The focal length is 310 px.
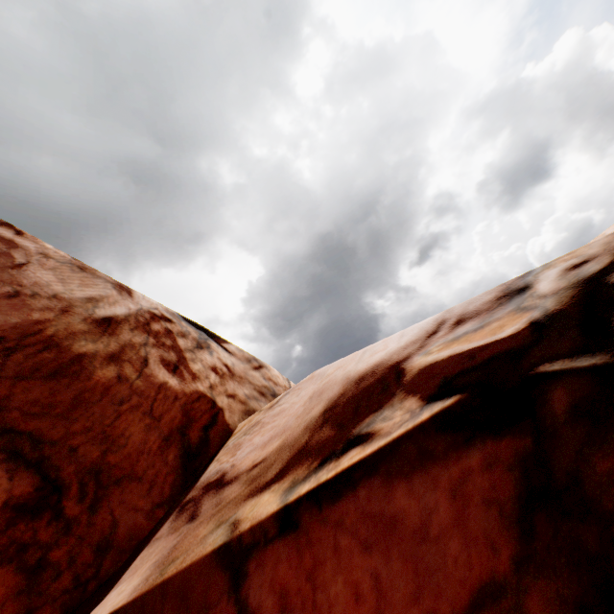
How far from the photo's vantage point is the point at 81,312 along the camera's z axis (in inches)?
232

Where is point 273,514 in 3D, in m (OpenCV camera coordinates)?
(-0.32, 2.01, 2.97)

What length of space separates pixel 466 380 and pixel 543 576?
4.27 feet

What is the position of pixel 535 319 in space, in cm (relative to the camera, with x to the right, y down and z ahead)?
(210, 12, 282)

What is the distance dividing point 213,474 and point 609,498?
524 cm

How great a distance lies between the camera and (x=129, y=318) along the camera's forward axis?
21.8 feet

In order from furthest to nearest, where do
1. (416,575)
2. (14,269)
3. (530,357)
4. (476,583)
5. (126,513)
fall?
1. (14,269)
2. (126,513)
3. (530,357)
4. (416,575)
5. (476,583)

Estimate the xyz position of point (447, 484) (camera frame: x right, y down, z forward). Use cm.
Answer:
(107, 135, 234)

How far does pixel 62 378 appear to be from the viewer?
494cm

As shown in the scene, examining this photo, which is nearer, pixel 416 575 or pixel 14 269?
pixel 416 575

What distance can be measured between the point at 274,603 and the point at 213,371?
18.0 feet

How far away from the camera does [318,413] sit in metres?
4.56

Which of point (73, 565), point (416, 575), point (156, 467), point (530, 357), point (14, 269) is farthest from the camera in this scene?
point (14, 269)

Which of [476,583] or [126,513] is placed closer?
[476,583]

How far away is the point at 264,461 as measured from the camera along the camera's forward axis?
4.54 metres

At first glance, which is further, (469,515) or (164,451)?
(164,451)

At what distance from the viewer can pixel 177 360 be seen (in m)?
7.05

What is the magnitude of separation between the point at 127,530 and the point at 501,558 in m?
5.18

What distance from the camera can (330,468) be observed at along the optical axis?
2977 mm

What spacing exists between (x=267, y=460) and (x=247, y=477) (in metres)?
0.38

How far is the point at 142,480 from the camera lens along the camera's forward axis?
5188 millimetres

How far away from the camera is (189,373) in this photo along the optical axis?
6973mm

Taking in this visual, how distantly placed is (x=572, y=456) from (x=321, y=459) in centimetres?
216
